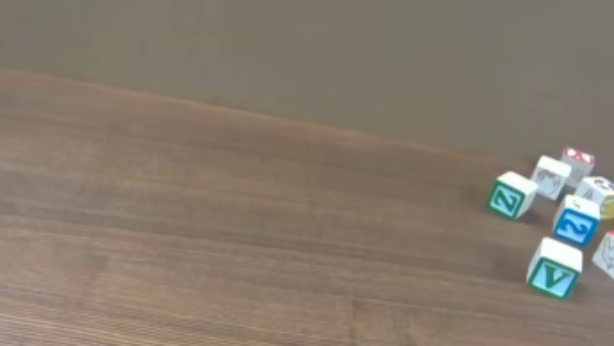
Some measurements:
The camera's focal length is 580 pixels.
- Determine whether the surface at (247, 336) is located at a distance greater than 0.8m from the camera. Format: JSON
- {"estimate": false}
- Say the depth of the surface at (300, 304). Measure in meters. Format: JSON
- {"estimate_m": 0.375}
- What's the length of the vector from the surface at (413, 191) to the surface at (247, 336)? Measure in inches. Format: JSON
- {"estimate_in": 10.2}
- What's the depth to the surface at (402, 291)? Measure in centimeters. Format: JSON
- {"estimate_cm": 41.0}
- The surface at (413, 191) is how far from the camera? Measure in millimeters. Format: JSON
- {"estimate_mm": 546}
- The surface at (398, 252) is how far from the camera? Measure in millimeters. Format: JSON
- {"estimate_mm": 453}
